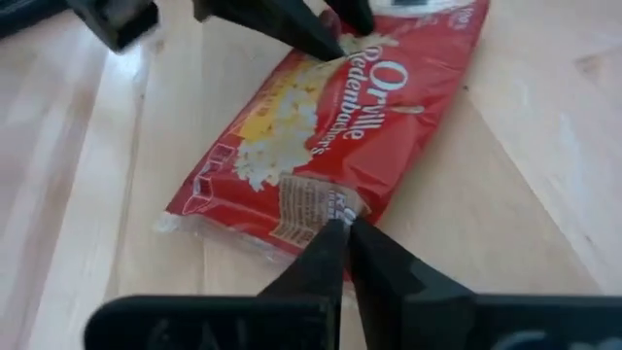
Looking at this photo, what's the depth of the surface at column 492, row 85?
approx. 5.8 inches
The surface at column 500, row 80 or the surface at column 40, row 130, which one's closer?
the surface at column 500, row 80
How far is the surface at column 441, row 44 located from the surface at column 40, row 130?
approx. 11.4 inches
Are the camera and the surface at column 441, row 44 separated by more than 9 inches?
no
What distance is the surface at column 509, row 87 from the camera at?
approx. 5.7 inches
